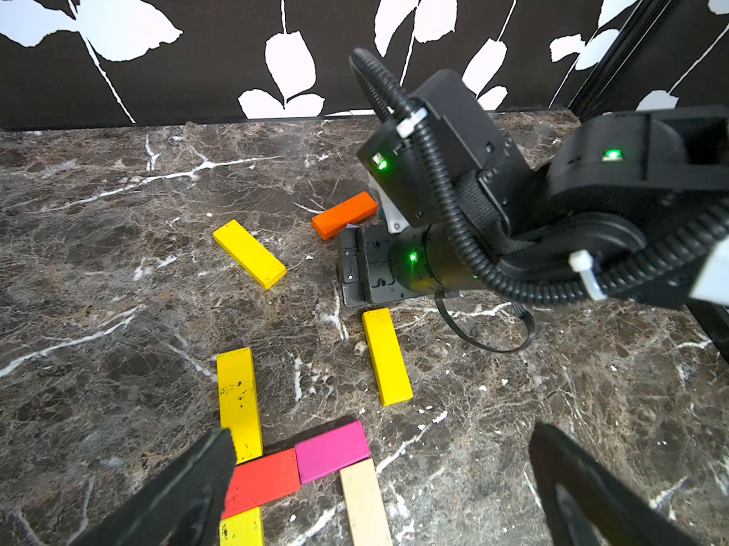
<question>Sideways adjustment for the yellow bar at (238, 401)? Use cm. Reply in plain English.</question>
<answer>12.2 cm to the left, approximately.</answer>
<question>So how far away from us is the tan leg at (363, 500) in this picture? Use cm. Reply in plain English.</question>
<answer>I'd say 25.0 cm.</answer>
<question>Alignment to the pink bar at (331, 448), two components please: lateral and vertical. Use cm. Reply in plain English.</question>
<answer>The offset is 3.9 cm to the left and 16.4 cm down.</answer>
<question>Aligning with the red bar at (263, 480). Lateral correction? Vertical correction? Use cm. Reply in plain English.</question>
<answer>Just 9.1 cm to the left and 16.7 cm down.</answer>
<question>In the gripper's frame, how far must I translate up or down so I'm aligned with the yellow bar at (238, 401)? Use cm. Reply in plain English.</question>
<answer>In the tool frame, the vertical correction needed to align with the yellow bar at (238, 401) is 13.5 cm down.</answer>
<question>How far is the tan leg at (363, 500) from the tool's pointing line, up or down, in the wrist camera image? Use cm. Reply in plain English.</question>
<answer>Nudge it 18.6 cm down.</answer>
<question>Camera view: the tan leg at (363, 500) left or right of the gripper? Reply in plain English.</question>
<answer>Going by the photo, left.</answer>
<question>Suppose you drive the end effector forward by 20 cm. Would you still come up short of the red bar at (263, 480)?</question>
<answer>nope</answer>
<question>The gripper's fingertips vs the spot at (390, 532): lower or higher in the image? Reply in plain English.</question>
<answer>In the image, the gripper's fingertips appear higher than the spot at (390, 532).</answer>
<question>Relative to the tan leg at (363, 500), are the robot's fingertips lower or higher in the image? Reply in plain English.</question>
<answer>The robot's fingertips are higher in the image.</answer>
